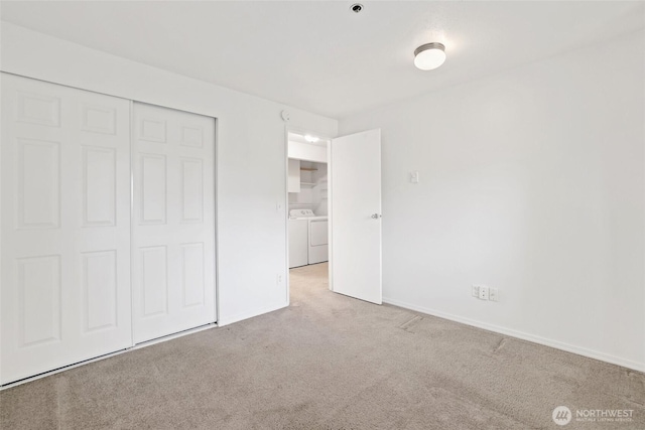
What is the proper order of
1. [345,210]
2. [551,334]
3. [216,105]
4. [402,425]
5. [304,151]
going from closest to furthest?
[402,425] → [551,334] → [216,105] → [345,210] → [304,151]

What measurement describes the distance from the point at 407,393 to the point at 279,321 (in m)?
1.50

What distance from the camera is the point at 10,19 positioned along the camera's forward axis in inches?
72.8

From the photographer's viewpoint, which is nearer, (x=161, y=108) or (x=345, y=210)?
(x=161, y=108)

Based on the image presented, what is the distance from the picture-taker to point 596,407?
168 cm

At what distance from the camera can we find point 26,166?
196 centimetres

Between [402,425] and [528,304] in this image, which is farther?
[528,304]

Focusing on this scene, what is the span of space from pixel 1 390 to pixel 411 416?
2.46 metres

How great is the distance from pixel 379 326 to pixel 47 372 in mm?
2520

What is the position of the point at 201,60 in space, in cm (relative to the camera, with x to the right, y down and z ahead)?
(-96, -122, 239)

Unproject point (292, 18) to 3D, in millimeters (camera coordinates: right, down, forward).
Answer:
(-183, -1208, 1853)

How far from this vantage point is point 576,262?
2289 mm

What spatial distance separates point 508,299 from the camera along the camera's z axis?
2.63 metres

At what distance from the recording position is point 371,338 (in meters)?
2.57

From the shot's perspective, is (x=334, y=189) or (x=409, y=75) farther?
(x=334, y=189)

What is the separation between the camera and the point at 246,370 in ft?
6.85

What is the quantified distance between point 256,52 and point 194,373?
234cm

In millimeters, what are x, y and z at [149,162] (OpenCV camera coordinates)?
(-1433, -434, 2498)

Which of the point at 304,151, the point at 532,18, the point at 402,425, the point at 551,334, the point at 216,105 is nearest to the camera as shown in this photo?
the point at 402,425

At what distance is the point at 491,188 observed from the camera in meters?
2.71

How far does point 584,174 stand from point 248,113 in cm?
294

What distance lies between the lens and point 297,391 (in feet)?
6.05

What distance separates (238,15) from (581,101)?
98.6 inches
